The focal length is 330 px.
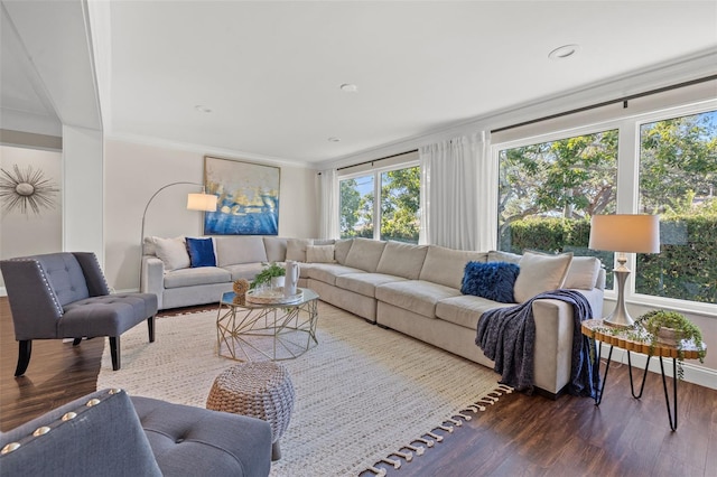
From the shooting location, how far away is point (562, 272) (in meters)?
2.60

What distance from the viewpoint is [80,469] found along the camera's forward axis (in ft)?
1.64

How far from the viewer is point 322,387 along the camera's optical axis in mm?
2238

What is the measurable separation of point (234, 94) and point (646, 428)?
406 centimetres

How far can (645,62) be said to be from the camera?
247 cm

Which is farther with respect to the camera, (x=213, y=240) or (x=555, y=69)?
(x=213, y=240)

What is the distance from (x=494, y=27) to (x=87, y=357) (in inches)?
155

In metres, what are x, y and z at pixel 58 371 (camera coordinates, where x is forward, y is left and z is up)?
(2.42, 2.23, -0.99)

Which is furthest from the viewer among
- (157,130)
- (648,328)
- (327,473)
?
(157,130)

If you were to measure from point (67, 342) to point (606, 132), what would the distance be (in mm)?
5335

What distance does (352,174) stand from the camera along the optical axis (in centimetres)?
595

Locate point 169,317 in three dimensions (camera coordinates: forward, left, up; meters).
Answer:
(3.75, 2.18, -0.91)

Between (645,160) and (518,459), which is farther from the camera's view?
(645,160)

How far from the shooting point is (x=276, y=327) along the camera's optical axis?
10.5ft

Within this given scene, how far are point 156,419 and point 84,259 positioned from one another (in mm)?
2467

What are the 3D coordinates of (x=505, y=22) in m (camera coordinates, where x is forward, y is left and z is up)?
(2.04, -0.92, 1.35)

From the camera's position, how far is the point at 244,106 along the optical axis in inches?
139

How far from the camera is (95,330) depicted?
7.55 feet

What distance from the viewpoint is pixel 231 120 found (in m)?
3.98

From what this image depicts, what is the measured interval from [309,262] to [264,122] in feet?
7.54

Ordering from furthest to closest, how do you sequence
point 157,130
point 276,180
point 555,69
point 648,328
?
1. point 276,180
2. point 157,130
3. point 555,69
4. point 648,328

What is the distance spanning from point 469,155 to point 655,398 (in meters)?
2.76

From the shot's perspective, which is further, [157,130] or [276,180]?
[276,180]
